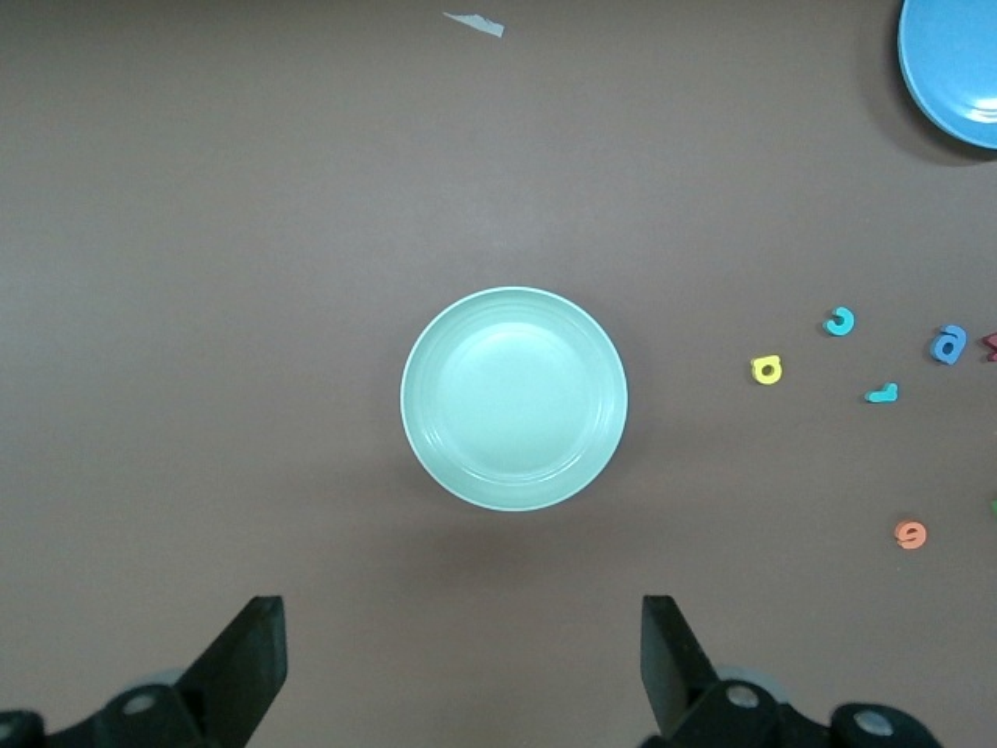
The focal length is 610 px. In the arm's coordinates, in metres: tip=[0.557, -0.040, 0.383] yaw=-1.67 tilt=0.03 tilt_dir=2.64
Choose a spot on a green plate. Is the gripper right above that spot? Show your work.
Green plate: at (514, 401)
Spot straight below the gripper: (497, 399)
Gap right in the picture: about 0.015 m
Gap up in the picture: about -0.002 m
Picture right, in the arm's axes = (cos(yaw), sin(yaw)) = (cos(-1.67), sin(-1.67)) = (-0.099, -0.995)
Picture up, in the arm's axes = (-sin(yaw), cos(yaw)) = (0.995, -0.099)
Move = gap right * picture right + gap up * picture up = 0.015 * (-0.099, -0.995) + (-0.002) * (0.995, -0.099) = (-0.003, -0.015) m
New position = tip + move = (0.557, -0.040) + (-0.003, -0.015) = (0.554, -0.055) m
Length of the move = sqrt((-0.003)^2 + (-0.015)^2) = 0.015 m
Lined up (within 0.02 m)? 0.015 < 0.02, so yes
